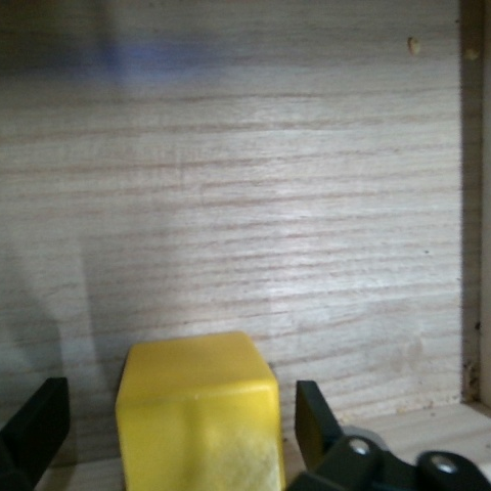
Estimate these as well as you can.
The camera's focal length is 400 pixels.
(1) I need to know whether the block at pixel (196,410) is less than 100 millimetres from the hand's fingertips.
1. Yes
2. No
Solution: 1. Yes
